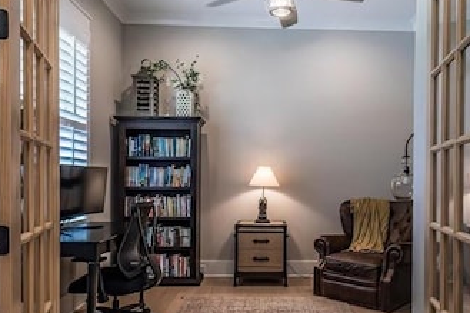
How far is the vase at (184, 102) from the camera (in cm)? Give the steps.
Edge pixels: (186, 88), (186, 117)
True size ≈ 30.7 cm
Size in pixels = 117 - 88 = 29 px
Focal length ≈ 410 px
Depth = focal length · true size / size in pixels = 410 · 30.7 / 29 = 434.0 cm
